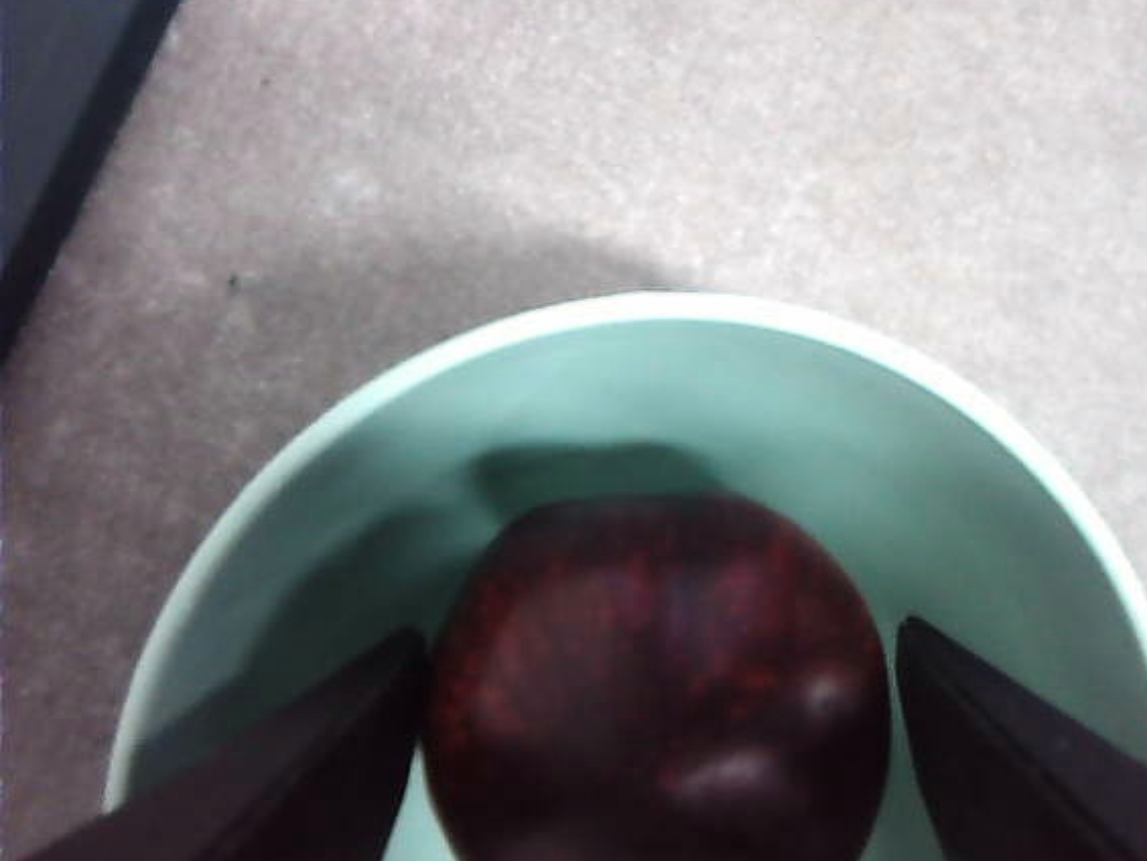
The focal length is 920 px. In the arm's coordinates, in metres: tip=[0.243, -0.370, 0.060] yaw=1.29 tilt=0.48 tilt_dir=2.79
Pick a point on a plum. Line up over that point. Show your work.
Plum: pixel (656, 721)
Going straight down, the gripper lands at: (672, 649)
Error right in the picture ≈ -0.003 m
Error up in the picture ≈ -0.004 m
Picture right, in the arm's axes = (cos(yaw), sin(yaw)) = (cos(1.29), sin(1.29)) = (0.277, 0.961)
Picture up, in the arm's axes = (-sin(yaw), cos(yaw)) = (-0.961, 0.277)
Move = error right × picture right + error up × picture up = -0.003 × (0.277, 0.961) + (-0.004) × (-0.961, 0.277) = (0.003, -0.004) m
Target = tip + move = (0.243, -0.370) + (0.003, -0.004) = (0.246, -0.374) m
Length of the move = √(0.003² + (-0.004)²) = 0.005 m
Lined up before the move (within 0.02 m)? 0.005 < 0.02, so yes
